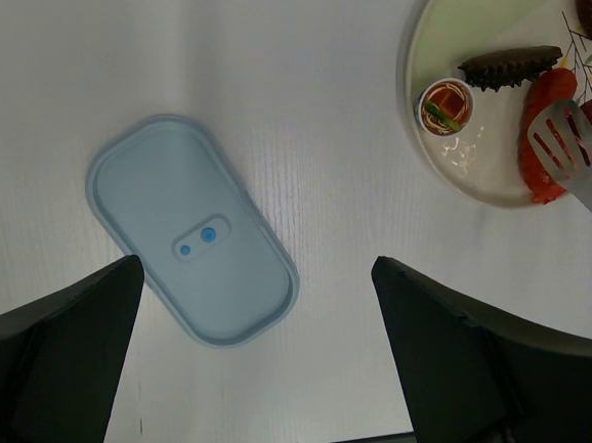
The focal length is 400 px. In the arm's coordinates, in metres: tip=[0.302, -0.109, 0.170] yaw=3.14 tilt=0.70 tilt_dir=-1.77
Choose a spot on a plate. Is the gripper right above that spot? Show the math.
Plate: pixel (483, 10)
Where the gripper would land: (229, 205)
Error right in the picture ≈ 0.190 m
Error up in the picture ≈ 0.146 m
Picture right, in the arm's axes = (cos(yaw), sin(yaw)) = (cos(3.14), sin(3.14)) = (-1.000, 0.002)
Picture up, in the arm's axes = (-sin(yaw), cos(yaw)) = (-0.002, -1.000)
Move = error right · picture right + error up · picture up = 0.190 · (-1.000, 0.002) + 0.146 · (-0.002, -1.000) = (-0.190, -0.146) m
Goal = tip + move = (0.302, -0.109) + (-0.190, -0.146) = (0.112, -0.255) m
Length of the move = √((-0.190)² + (-0.146)²) = 0.240 m
Lined up (within 0.02 m)? 0.240 ≥ 0.02, so no
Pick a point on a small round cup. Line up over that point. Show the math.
Small round cup: pixel (461, 84)
Where the gripper would land: (229, 205)
Error right in the picture ≈ 0.164 m
Error up in the picture ≈ 0.090 m
Picture right, in the arm's axes = (cos(yaw), sin(yaw)) = (cos(3.14), sin(3.14)) = (-1.000, 0.002)
Picture up, in the arm's axes = (-sin(yaw), cos(yaw)) = (-0.002, -1.000)
Move = error right · picture right + error up · picture up = 0.164 · (-1.000, 0.002) + 0.090 · (-0.002, -1.000) = (-0.164, -0.090) m
Goal = tip + move = (0.302, -0.109) + (-0.164, -0.090) = (0.138, -0.199) m
Length of the move = √((-0.164)² + (-0.090)²) = 0.187 m
Lined up before the move (within 0.02 m)? 0.187 ≥ 0.02, so no
